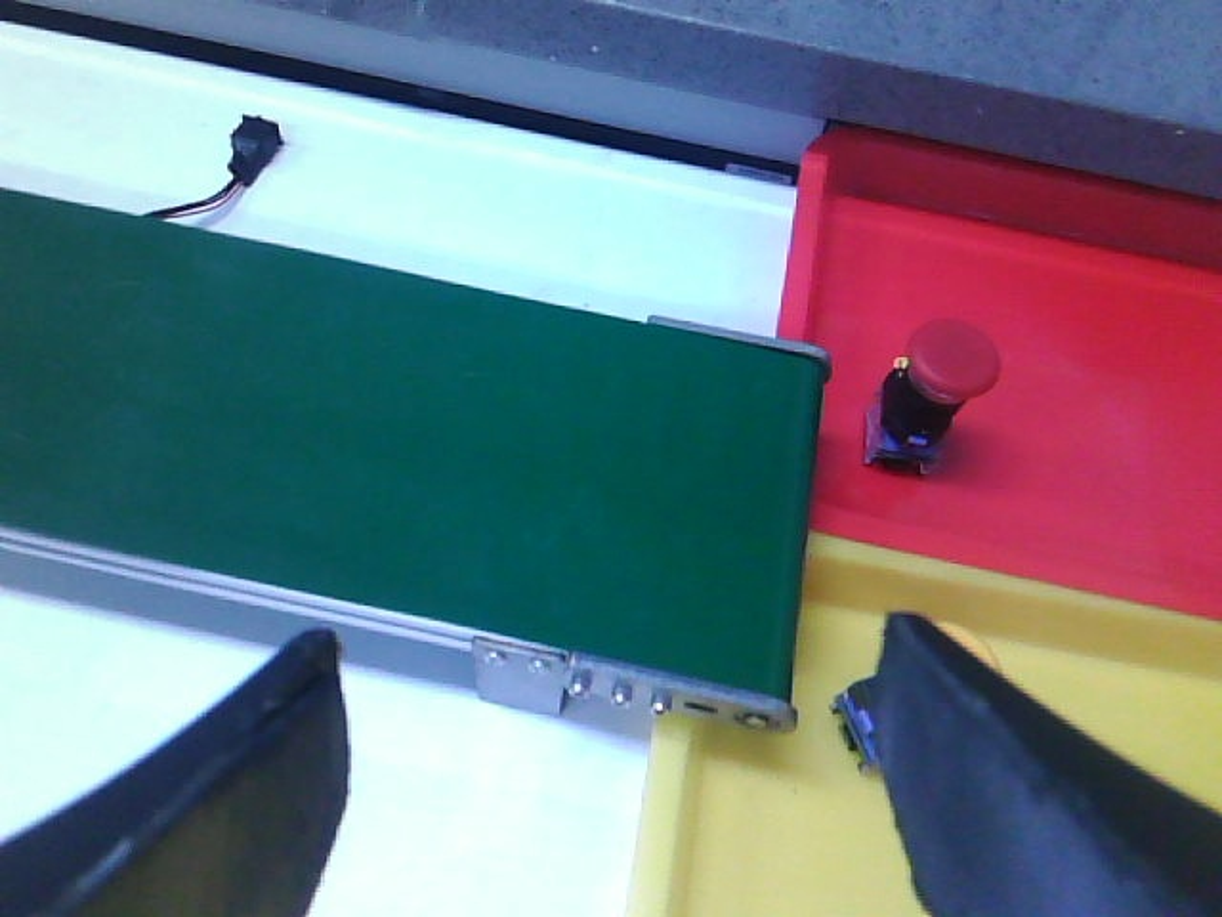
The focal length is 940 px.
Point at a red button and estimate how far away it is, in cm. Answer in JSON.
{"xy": [951, 354], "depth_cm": 38.7}
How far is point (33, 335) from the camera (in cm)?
37.0
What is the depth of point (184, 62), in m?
0.56
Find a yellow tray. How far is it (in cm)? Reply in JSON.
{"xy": [770, 826], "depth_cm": 36.0}
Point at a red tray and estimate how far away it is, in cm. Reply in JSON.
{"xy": [1079, 478], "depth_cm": 44.9}
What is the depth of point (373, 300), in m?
0.39
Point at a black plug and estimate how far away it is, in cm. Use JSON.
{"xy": [256, 142], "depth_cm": 51.5}
